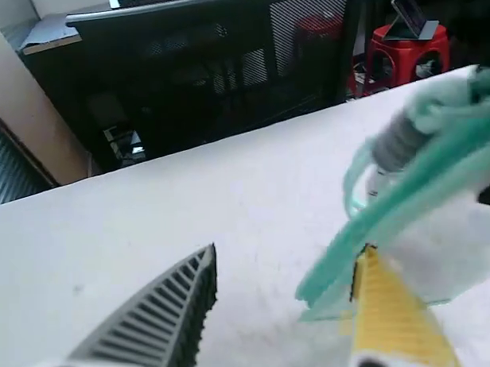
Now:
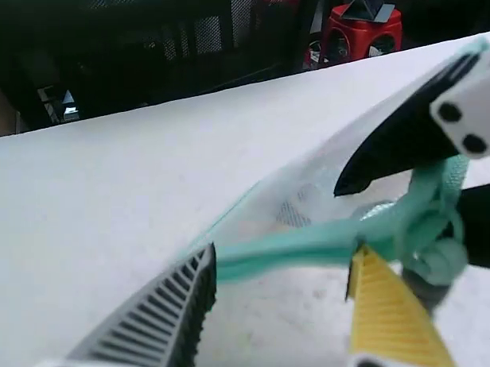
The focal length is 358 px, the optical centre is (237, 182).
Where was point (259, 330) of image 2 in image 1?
[326, 345]
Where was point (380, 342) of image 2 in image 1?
on the gripper
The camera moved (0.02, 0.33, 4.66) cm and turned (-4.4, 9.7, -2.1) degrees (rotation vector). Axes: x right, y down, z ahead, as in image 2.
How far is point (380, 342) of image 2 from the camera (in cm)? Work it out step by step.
Same point in image 1: it moves with the camera, so can't triangulate
Depth ≈ 8.7 cm
